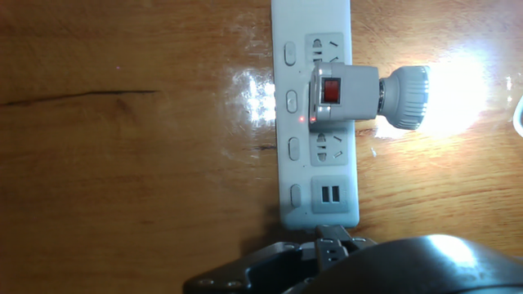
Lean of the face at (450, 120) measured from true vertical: 90 deg
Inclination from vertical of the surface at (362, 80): 85 deg
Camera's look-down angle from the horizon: 88 deg
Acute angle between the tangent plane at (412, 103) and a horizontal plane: 20 deg
